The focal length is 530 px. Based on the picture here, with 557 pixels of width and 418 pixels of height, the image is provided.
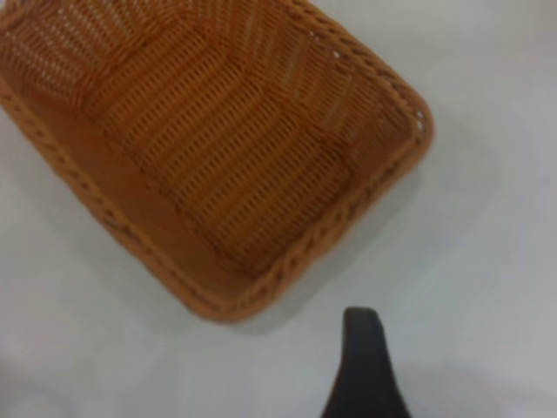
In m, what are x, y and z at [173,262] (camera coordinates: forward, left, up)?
(0.320, 0.061, -0.030)

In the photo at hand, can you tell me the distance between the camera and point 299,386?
1.262 ft

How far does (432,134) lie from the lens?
0.334 metres

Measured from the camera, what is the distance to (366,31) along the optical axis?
475 millimetres

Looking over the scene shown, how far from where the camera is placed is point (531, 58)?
1.496 feet

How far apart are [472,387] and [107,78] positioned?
376 mm

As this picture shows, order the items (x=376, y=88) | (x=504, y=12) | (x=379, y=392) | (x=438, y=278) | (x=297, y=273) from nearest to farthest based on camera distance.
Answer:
(x=379, y=392) < (x=297, y=273) < (x=376, y=88) < (x=438, y=278) < (x=504, y=12)

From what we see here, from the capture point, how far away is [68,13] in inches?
15.86

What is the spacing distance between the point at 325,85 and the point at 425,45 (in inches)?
4.90

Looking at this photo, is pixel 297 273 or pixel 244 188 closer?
pixel 297 273

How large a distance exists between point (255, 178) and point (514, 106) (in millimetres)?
224

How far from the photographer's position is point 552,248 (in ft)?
1.328

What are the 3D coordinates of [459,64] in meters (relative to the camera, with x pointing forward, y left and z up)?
(0.458, -0.160, 0.127)

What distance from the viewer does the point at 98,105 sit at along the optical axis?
449mm

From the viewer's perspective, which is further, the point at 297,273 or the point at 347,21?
the point at 347,21

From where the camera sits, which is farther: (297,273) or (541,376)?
(541,376)

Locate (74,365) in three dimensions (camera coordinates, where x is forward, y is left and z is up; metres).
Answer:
(0.399, 0.149, -0.114)

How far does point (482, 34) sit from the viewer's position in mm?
466

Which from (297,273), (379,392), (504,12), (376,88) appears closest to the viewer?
(379,392)

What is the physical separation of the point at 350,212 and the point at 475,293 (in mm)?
144

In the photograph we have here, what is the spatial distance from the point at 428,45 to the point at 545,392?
0.960ft

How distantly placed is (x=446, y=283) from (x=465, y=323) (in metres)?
0.031

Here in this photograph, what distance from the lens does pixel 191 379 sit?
39.0 centimetres
